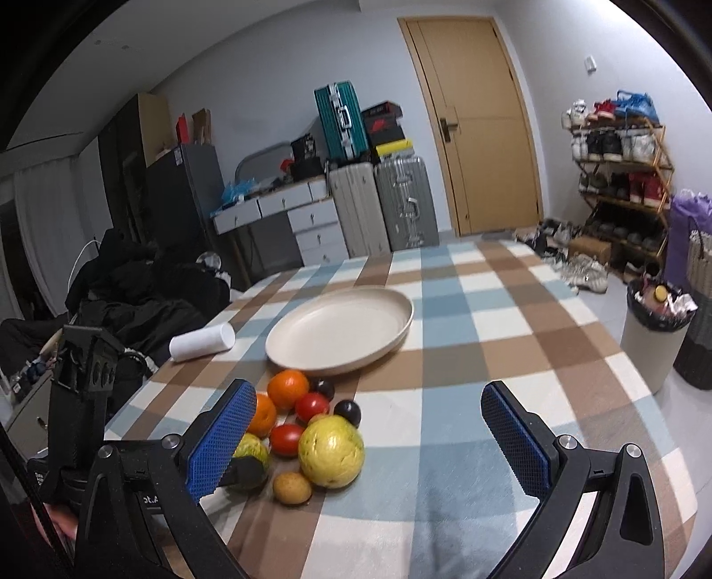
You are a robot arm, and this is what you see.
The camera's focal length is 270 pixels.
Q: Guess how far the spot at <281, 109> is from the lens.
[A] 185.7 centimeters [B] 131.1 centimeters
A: A
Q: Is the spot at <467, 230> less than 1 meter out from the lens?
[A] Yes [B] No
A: B
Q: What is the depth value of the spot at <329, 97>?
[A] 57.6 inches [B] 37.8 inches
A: A
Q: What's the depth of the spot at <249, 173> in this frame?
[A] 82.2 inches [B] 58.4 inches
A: A
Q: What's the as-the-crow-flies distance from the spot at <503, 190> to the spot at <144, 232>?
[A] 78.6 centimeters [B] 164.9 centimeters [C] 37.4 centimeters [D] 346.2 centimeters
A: D
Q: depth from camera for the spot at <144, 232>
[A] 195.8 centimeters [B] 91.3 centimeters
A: A
